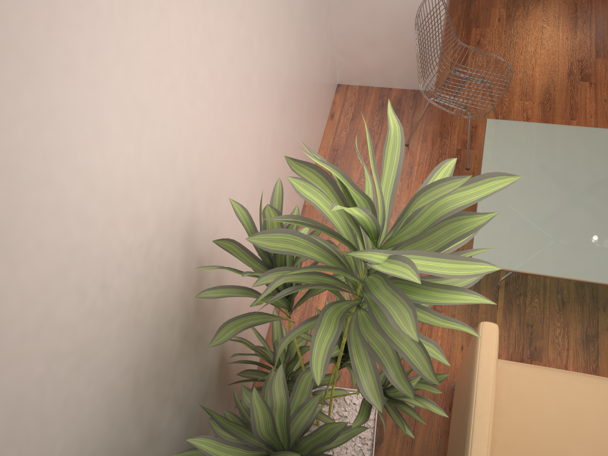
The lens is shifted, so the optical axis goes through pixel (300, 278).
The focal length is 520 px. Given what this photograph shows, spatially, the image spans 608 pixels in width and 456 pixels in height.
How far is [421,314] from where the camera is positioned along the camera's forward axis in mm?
1314

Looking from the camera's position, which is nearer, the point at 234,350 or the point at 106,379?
the point at 106,379

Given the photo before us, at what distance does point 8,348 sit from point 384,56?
327 centimetres

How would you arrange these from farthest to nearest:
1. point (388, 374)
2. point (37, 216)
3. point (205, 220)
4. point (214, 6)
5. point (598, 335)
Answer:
point (598, 335), point (205, 220), point (214, 6), point (388, 374), point (37, 216)

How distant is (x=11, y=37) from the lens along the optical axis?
3.21 ft

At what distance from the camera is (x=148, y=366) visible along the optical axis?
170 cm

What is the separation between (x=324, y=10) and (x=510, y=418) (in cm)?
256

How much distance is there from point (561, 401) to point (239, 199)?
166 centimetres

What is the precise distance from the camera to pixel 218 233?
2.11m

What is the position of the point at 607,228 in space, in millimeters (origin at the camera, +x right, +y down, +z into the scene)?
(1461, -241, 2494)

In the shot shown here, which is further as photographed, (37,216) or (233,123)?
(233,123)

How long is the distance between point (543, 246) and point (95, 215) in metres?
2.04

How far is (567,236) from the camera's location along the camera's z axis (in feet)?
8.19

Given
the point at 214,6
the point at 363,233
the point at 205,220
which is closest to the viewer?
the point at 363,233

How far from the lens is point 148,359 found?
1.70 m

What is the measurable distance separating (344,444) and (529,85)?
2.85 meters

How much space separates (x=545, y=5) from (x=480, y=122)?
1318 mm

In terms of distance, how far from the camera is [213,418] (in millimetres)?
1618

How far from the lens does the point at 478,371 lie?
2022 millimetres

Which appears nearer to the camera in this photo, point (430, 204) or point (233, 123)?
point (430, 204)

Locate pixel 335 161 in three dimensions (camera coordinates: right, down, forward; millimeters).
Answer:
(241, -808, 3599)

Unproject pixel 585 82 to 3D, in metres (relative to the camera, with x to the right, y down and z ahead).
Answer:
(1.99, -1.37, 3.65)

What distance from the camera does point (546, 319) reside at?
2.90m
